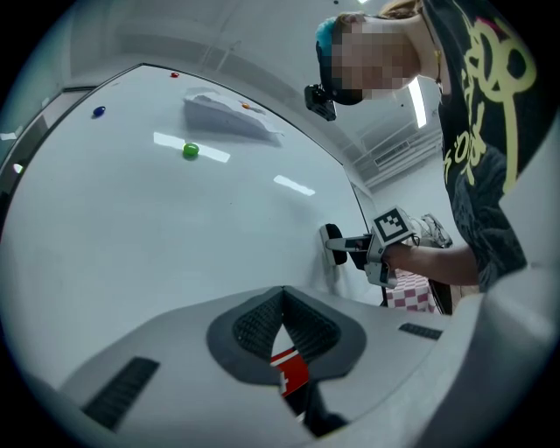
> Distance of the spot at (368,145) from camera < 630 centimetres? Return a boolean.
true
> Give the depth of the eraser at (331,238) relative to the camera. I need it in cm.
The depth is 32.5 centimetres.
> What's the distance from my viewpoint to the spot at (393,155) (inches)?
It's roughly 100.1 inches from the lens.
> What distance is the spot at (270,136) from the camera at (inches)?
Looks like 14.2 inches.
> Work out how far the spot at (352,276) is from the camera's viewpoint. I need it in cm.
Depth: 37.5 centimetres.
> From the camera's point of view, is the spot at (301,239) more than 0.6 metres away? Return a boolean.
false
